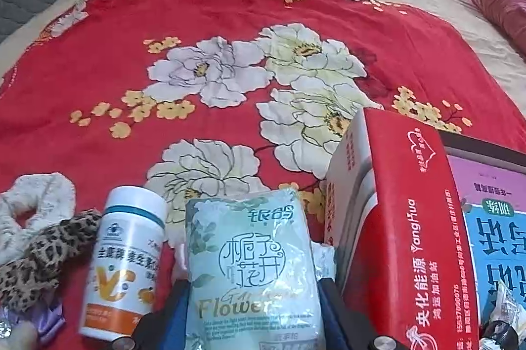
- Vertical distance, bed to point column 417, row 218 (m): 0.080
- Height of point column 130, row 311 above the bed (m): 0.029
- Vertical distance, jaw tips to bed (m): 0.078
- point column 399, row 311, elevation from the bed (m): 0.080
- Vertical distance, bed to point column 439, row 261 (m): 0.079
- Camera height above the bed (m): 0.207
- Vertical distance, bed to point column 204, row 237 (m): 0.099
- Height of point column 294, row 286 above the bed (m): 0.102
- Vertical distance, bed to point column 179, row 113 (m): 0.000
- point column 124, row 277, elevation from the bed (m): 0.034
